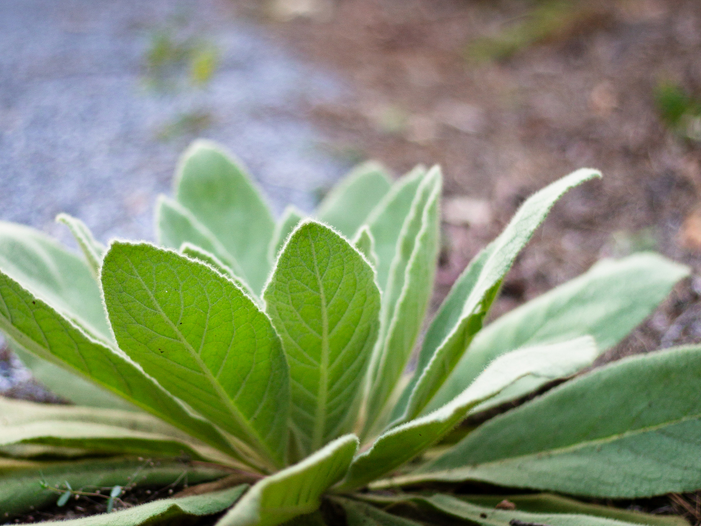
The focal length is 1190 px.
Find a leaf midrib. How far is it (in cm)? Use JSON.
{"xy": [206, 368], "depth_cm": 51.0}
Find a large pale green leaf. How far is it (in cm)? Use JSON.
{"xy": [61, 337], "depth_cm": 52.8}
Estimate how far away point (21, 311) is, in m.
0.522
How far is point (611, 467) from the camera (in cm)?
55.4
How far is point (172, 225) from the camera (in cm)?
62.6
